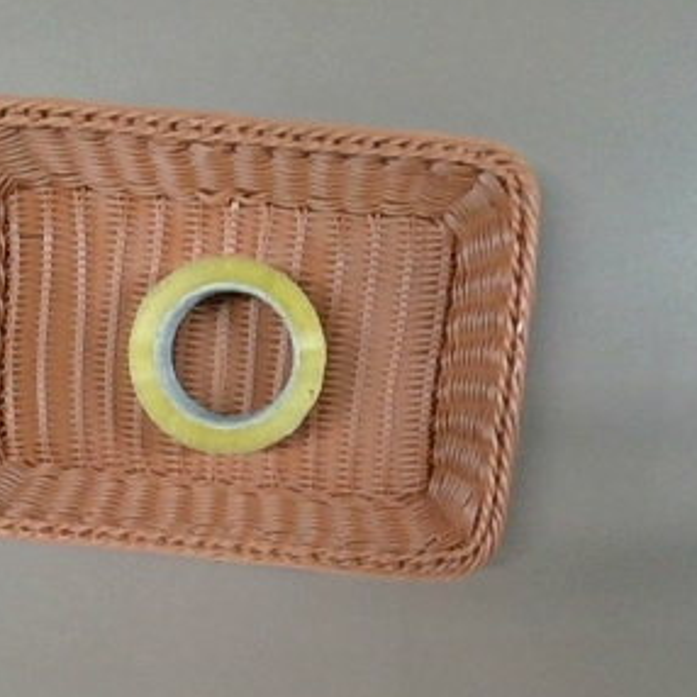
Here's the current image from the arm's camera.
which one's actually smaller, the tape or the brown basket at pixel x=54, y=205? -> the tape
Quick one: in the image, is the brown basket at pixel x=54, y=205 down or up from the tape? -> up
Imagine someone sliding the tape over to the brown basket at pixel x=54, y=205. Right or left, in the image? -> left
